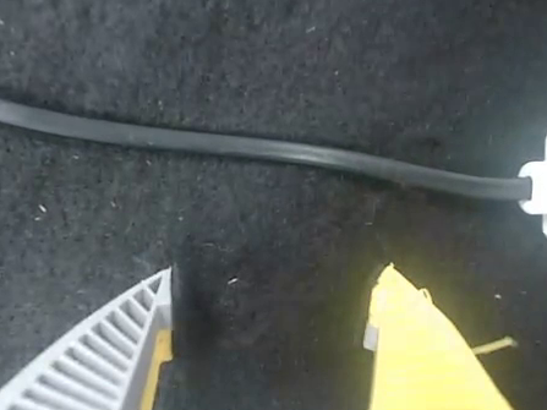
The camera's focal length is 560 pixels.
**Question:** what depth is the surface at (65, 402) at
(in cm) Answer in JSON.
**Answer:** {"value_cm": 9}

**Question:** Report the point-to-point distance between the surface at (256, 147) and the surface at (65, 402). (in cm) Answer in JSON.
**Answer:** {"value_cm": 7}

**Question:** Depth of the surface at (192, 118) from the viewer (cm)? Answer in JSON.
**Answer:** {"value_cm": 12}

